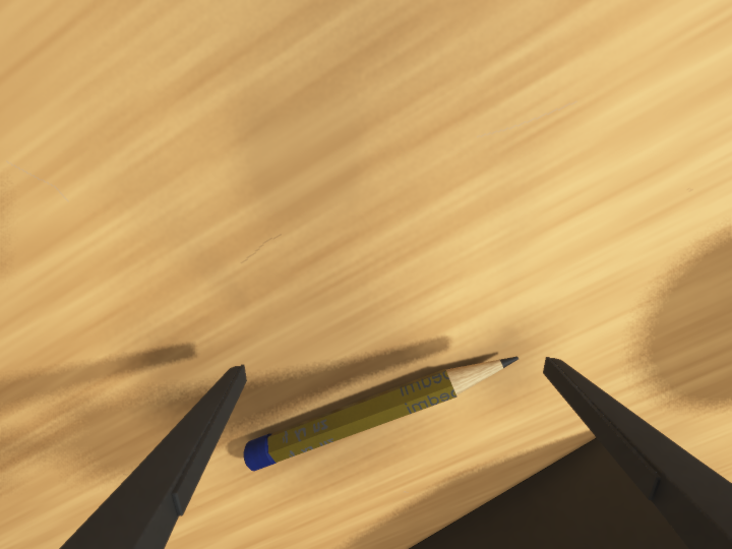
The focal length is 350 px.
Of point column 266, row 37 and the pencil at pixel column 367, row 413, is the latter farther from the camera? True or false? true
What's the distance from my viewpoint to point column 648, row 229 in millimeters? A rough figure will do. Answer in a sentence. The distance between the lens and point column 648, row 229 is 112 millimetres.
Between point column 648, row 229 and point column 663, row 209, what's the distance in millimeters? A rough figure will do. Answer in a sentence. Point column 648, row 229 and point column 663, row 209 sit about 7 millimetres from each other.
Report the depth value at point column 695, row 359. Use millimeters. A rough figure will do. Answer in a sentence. The camera depth at point column 695, row 359 is 132 millimetres.
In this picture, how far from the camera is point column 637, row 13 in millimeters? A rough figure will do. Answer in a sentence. Point column 637, row 13 appears at a camera distance of 90 millimetres.
